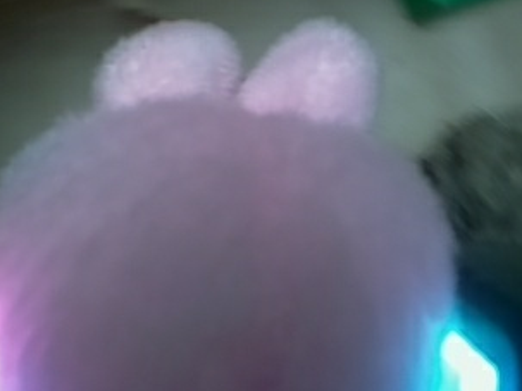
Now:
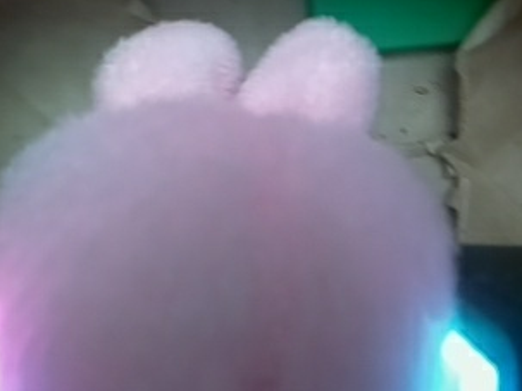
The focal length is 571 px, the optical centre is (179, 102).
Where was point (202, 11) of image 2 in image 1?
out of view
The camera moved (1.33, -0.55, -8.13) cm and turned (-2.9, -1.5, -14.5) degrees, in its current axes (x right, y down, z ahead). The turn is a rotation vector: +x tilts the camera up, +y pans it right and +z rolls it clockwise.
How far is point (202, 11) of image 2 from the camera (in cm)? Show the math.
Match in image 1: out of view, so can't triangulate
Estimated depth ~ 22.9 cm
